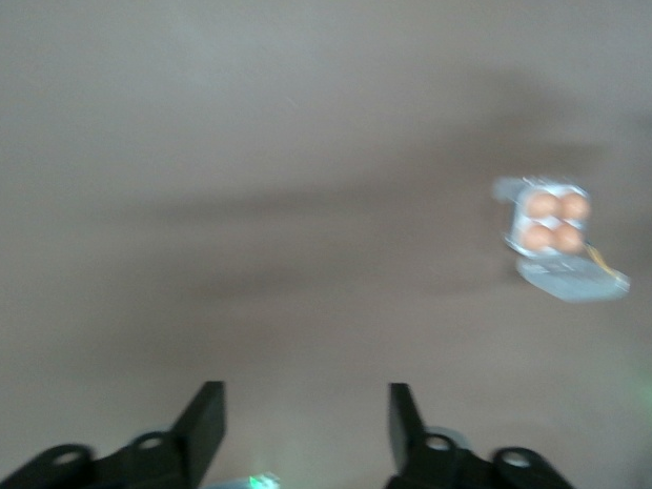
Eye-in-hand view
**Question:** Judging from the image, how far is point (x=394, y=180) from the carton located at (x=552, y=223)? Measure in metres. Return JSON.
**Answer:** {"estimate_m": 0.235}

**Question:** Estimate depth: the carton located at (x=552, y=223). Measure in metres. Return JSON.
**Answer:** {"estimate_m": 0.566}

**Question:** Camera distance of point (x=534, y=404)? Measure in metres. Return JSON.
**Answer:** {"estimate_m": 0.739}

